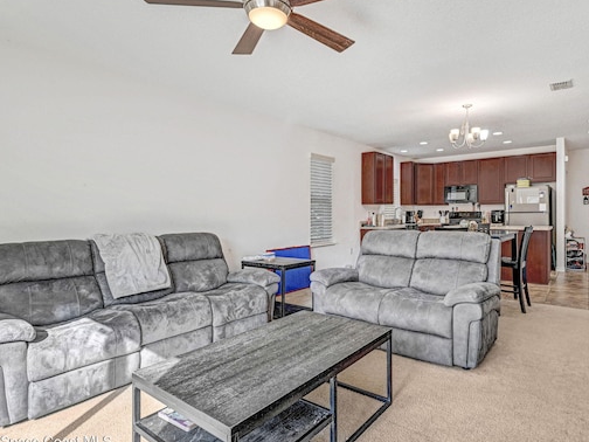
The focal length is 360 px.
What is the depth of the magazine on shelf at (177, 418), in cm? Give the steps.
Endpoints: (160, 410), (192, 429)
Actual size: about 17.2 cm
Size in pixels = sqrt((192 - 160)^2 + (429 - 410)^2) = 37 px
Depth = focal length * actual size / size in pixels = 360 * 17.2 / 37 = 167.4 cm
